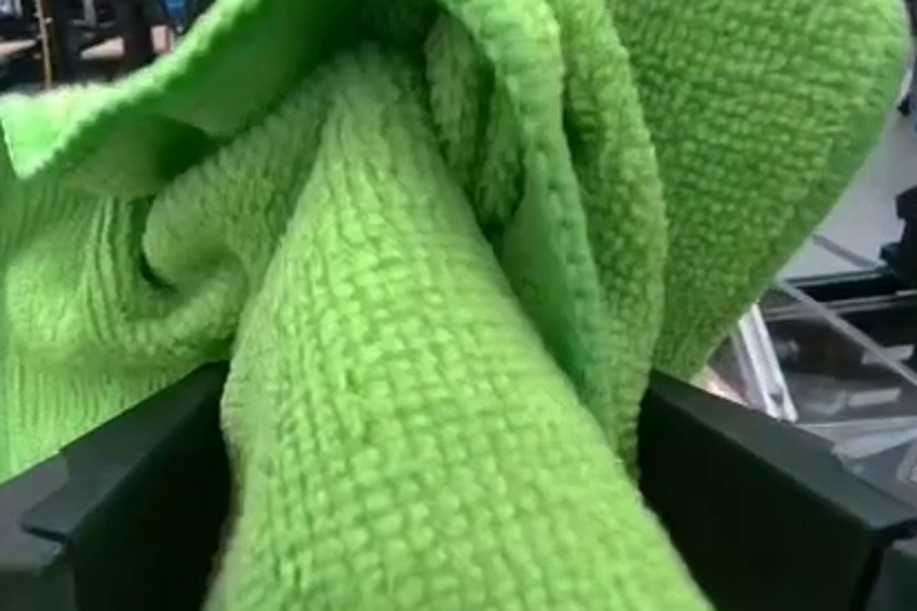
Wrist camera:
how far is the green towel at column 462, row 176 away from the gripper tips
The distance from the fingertips to the green towel at column 462, row 176 is 4.2cm.

